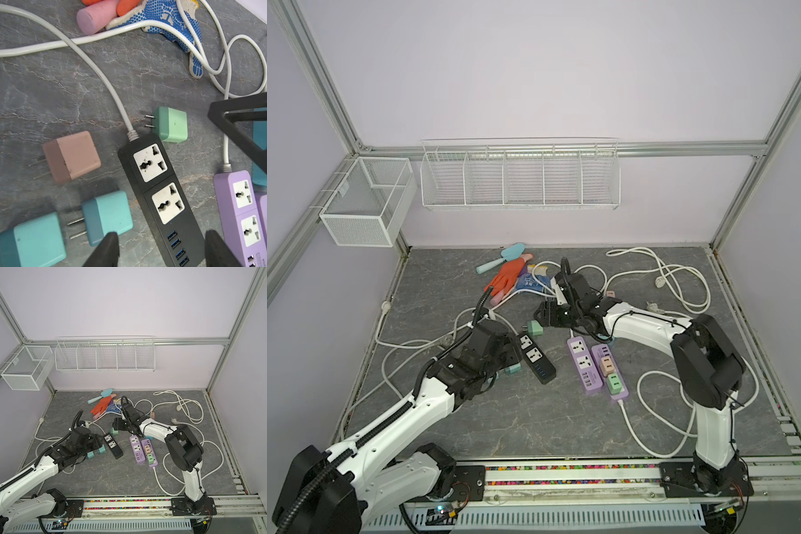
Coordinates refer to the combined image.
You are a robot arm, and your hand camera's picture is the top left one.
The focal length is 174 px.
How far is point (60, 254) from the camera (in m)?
0.158
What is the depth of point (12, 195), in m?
0.171
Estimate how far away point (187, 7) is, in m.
0.322
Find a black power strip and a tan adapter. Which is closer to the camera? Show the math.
Black power strip: pixel (159, 202), depth ≈ 20.2 cm
Tan adapter: pixel (71, 156), depth ≈ 17.6 cm
Depths: 17.6 < 20.2
Answer: tan adapter
